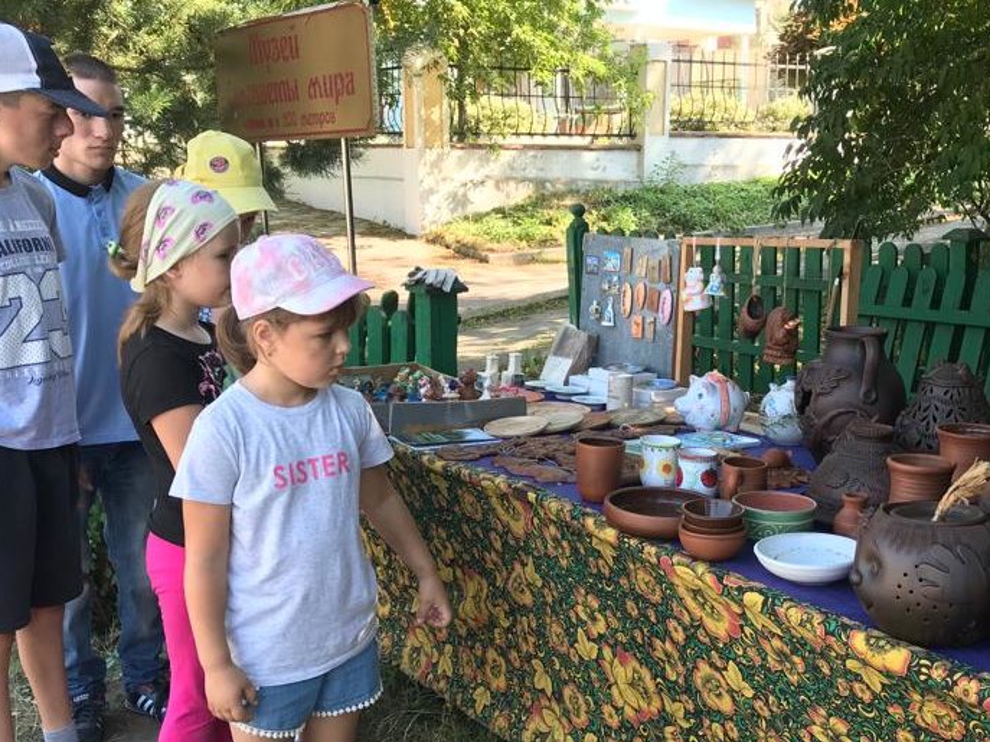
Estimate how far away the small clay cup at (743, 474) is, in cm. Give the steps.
Edge pixels: (718, 476), (768, 476)
True size ≈ 11.3 cm
Size in the image = 768 - 718 = 50 px
Focal length ≈ 1080 px
Distance = focal length × true size / size in the image = 1080 × 11.3 / 50 = 244.1 cm
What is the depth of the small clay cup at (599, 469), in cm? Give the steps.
Edge pixels: (599, 436), (599, 504)
True size ≈ 15.9 cm
Size in the image = 504 - 436 = 68 px
Distance = focal length × true size / size in the image = 1080 × 15.9 / 68 = 252.5 cm
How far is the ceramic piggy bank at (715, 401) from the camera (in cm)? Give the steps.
Edge pixels: (674, 403), (747, 403)
True size ≈ 20.8 cm
Size in the image = 747 - 674 = 73 px
Distance = focal length × true size / size in the image = 1080 × 20.8 / 73 = 307.7 cm
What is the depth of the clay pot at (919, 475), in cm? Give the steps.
Edge pixels: (887, 473), (953, 473)
True size ≈ 12.2 cm
Size in the image = 953 - 887 = 66 px
Distance = focal length × true size / size in the image = 1080 × 12.2 / 66 = 199.6 cm
